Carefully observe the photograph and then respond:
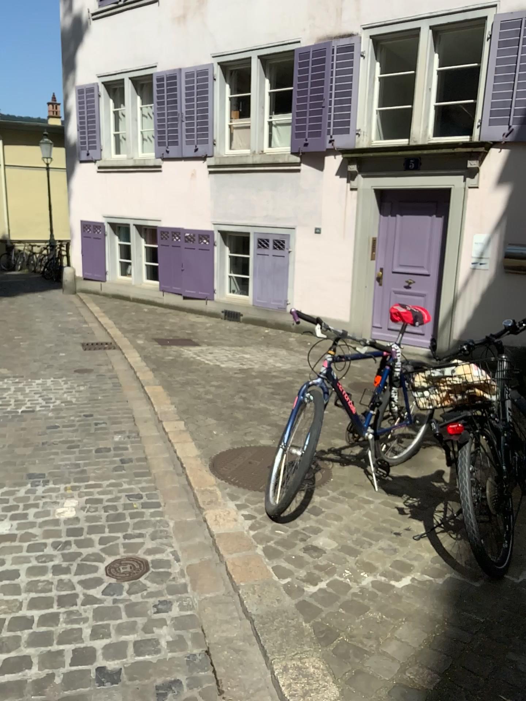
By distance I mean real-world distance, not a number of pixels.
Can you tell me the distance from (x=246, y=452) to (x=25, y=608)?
176cm

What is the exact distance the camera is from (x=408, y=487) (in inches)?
131

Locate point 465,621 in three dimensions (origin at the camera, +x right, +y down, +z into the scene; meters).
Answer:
(0.74, 1.00, 2.15)

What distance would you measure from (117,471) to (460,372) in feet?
6.66

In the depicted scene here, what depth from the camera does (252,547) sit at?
2566 mm

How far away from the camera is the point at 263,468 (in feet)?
11.4

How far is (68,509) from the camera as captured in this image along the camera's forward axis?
293 centimetres

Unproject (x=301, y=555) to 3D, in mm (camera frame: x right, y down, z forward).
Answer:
(160, 890, 2514)

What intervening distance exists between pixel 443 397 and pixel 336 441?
147cm

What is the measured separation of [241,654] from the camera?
6.45ft

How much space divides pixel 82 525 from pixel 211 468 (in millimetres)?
879

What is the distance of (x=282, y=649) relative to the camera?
1.95 m

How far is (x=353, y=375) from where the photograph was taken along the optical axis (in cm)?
316

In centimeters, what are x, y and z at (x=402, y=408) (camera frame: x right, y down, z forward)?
(78, 34, 331)

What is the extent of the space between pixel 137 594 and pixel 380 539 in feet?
3.69

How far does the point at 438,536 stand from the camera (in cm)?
280

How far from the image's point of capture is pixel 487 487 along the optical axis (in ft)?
8.13

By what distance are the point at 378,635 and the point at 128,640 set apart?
0.86 metres
